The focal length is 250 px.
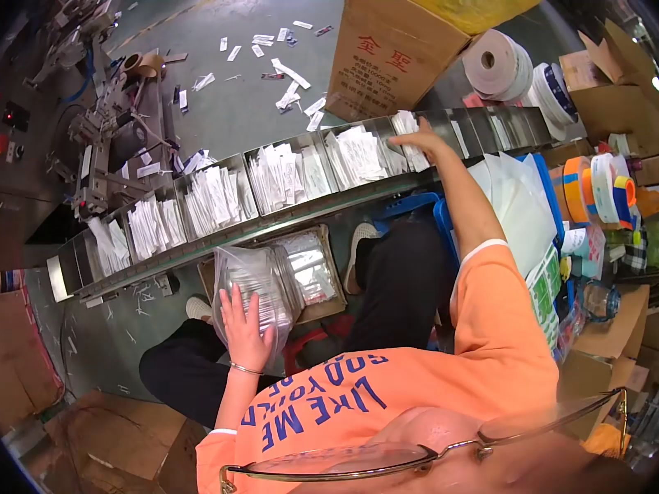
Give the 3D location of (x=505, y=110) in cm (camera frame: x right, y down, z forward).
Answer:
(57.3, -44.3, 58.9)

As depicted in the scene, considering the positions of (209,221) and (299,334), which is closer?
(209,221)

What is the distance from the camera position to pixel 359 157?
46.7 cm

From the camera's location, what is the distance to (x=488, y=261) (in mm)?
280

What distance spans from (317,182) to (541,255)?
0.579 meters

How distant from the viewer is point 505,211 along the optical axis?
43.2 centimetres

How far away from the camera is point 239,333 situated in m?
0.390

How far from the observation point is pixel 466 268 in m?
0.305

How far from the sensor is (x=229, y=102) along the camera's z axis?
78.6 centimetres

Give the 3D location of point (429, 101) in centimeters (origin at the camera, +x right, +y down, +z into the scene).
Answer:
(45.6, -66.7, 95.6)

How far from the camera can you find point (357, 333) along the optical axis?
469 millimetres

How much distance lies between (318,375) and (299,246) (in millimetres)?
492

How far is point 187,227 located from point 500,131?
0.871 meters

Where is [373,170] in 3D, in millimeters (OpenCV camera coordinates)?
(86, -149, 478)

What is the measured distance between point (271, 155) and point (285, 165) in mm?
33

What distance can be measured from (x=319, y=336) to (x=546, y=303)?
0.681 meters

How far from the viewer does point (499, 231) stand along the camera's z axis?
0.301 m

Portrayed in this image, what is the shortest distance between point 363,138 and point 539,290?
553mm

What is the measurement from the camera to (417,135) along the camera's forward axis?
16.99 inches
